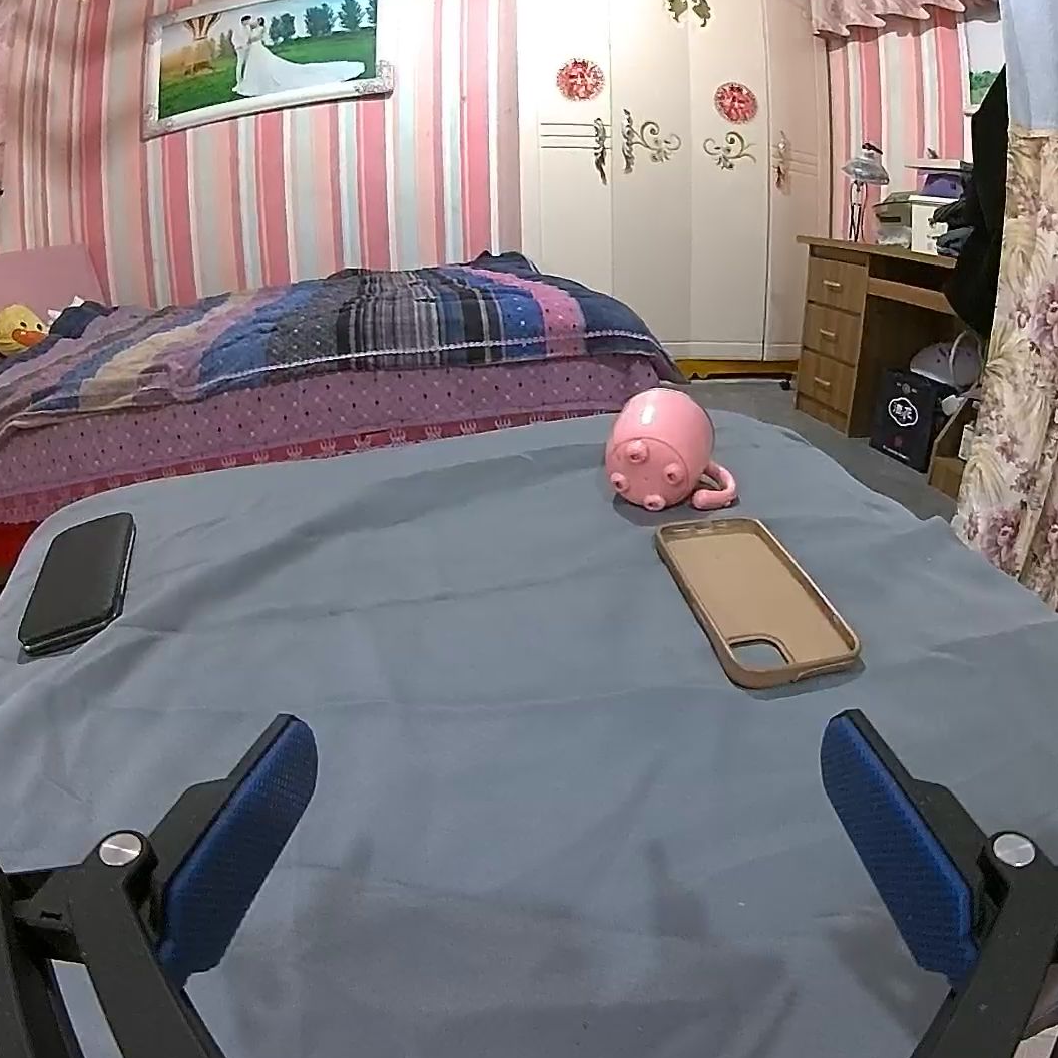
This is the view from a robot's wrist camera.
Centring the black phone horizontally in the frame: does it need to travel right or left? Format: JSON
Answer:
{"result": "right"}
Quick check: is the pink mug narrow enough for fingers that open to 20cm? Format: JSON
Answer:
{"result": true}
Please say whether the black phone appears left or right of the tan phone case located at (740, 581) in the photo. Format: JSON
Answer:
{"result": "left"}
